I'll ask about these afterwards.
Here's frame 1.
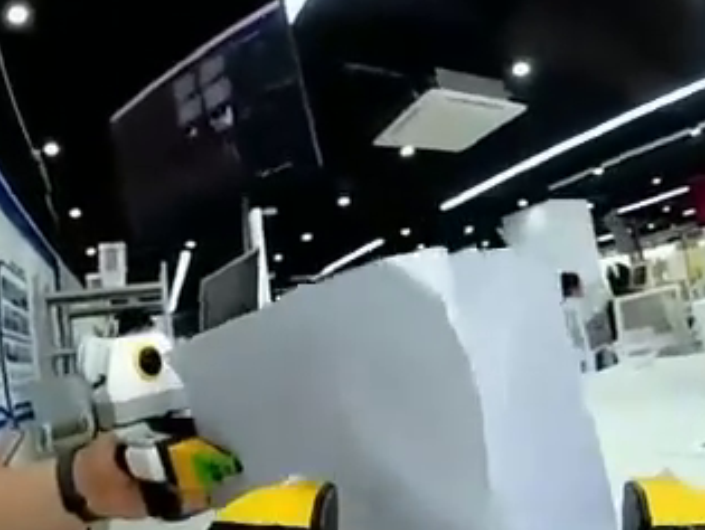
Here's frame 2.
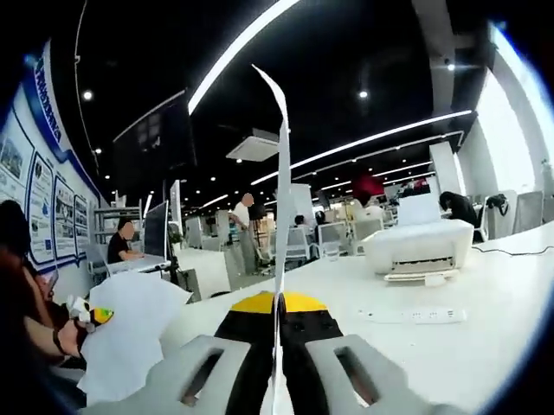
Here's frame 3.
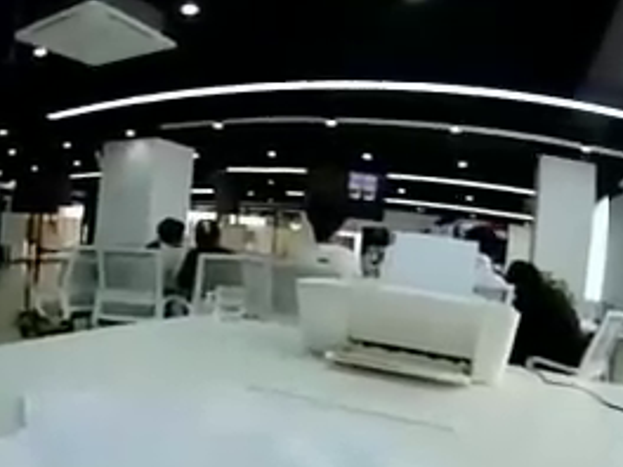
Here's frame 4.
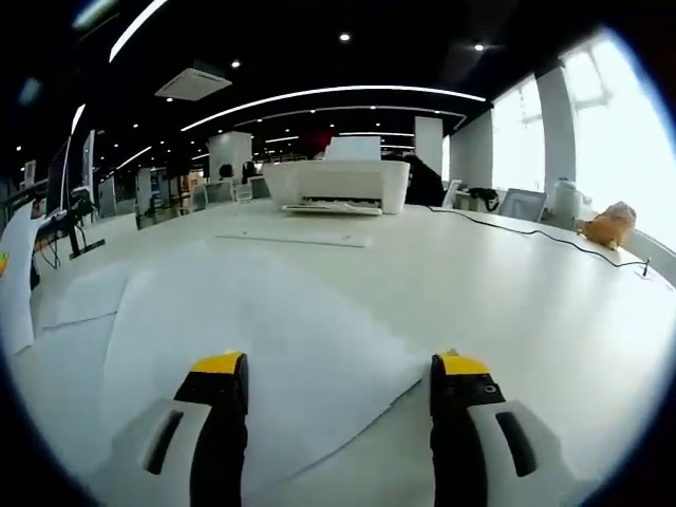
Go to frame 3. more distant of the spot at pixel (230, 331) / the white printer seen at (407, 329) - The spot at pixel (230, 331)
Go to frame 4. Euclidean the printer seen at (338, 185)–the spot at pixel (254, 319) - 53 centimetres
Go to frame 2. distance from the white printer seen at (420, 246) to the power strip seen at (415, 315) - 29 centimetres
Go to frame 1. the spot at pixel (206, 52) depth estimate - 91 centimetres
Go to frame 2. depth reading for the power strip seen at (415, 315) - 26 centimetres
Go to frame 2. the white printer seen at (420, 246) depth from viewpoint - 46 centimetres
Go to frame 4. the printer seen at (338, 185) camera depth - 62 centimetres
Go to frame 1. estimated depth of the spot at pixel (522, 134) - 430 centimetres
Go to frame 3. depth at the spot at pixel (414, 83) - 417 centimetres
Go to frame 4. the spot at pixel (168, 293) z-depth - 18 centimetres
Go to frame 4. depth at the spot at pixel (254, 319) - 16 centimetres
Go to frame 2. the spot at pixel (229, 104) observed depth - 234 centimetres
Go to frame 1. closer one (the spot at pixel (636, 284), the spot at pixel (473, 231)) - The spot at pixel (636, 284)
